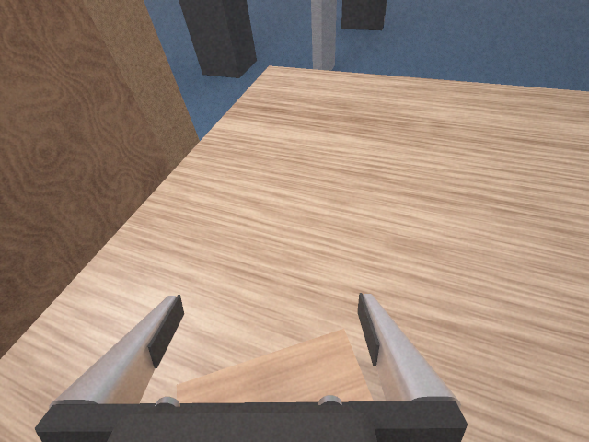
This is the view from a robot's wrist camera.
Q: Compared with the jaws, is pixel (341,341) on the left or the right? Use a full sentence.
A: For alignment with pixel (341,341), the direction of travel is right.
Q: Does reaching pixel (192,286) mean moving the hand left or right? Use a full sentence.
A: With the gripper as reference, pixel (192,286) sits to the left.
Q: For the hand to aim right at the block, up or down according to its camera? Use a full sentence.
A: Seen from the hand camera, aiming at the block calls for a shift down.
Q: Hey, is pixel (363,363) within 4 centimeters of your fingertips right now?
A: Nope.
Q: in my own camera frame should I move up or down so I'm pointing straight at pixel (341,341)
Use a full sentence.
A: Going by the hand-eye camera, the hand must shift toward pixel (341,341) down.
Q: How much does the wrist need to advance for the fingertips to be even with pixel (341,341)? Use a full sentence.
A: The approach-axis offset between the TCP and pixel (341,341) is 1.7 centimeters.
